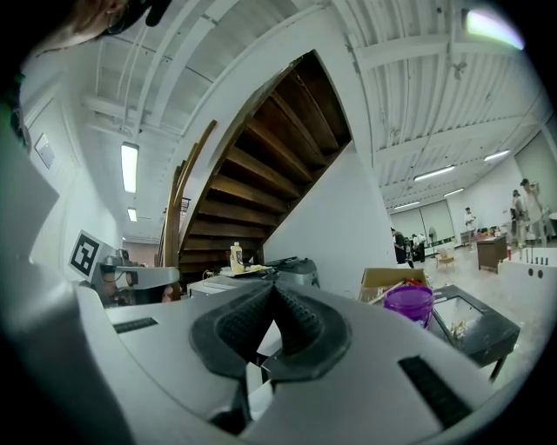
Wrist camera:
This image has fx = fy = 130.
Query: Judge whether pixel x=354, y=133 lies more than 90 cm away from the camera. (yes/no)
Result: yes
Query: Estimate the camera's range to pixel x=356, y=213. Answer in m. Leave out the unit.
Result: 1.454
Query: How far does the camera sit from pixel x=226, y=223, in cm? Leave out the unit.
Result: 156.5
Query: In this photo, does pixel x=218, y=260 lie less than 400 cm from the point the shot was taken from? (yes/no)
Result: yes
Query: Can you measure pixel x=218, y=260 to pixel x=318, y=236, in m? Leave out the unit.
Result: 1.438
